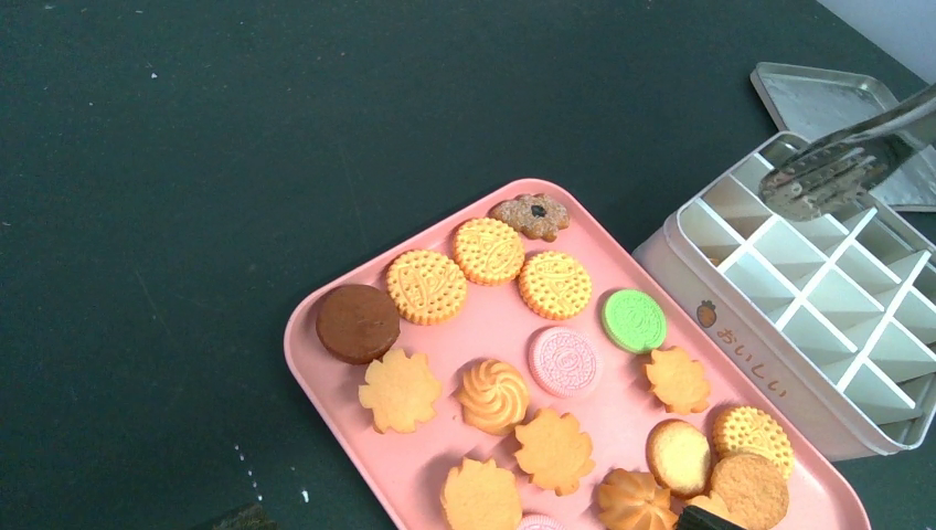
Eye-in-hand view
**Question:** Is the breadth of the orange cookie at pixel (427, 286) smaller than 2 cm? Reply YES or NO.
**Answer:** NO

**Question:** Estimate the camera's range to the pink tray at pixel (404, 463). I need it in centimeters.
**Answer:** 24.3 cm

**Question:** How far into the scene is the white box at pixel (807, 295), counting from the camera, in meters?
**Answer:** 0.296 m

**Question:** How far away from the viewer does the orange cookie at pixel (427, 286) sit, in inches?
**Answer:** 11.1 in

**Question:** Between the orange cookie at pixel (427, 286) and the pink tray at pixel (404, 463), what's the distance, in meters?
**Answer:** 0.097 m

